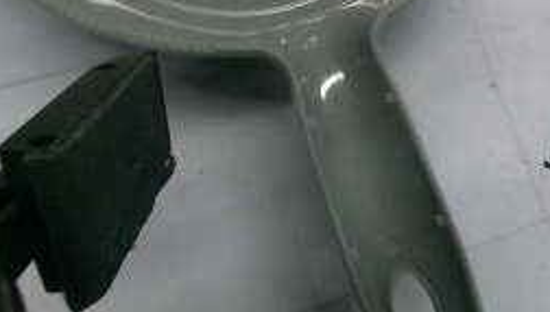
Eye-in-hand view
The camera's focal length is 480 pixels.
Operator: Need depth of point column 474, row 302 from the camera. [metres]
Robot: I'd say 0.114 metres.
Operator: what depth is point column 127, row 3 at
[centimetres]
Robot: Point column 127, row 3 sits about 15.7 centimetres away.
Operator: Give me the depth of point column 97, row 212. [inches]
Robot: Maybe 3.1 inches.
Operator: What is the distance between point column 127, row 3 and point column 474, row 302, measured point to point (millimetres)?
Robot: That's roughly 136 millimetres.
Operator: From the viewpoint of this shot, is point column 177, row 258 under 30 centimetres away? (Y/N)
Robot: Y
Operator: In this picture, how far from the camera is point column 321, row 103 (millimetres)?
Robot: Looks like 139 millimetres.
